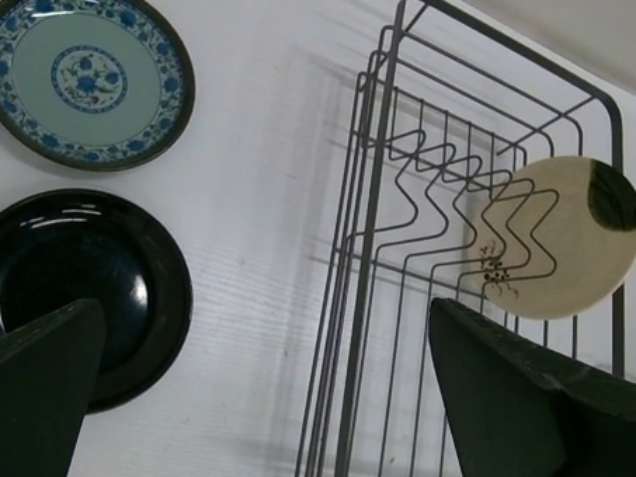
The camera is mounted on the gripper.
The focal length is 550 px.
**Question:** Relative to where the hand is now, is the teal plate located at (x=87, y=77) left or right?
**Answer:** Left

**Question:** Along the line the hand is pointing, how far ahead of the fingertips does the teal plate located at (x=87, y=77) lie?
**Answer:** Roughly 27.2 cm

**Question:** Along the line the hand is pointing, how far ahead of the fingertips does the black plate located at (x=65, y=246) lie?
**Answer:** Roughly 15.7 cm

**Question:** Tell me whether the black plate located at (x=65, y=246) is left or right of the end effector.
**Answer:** Left

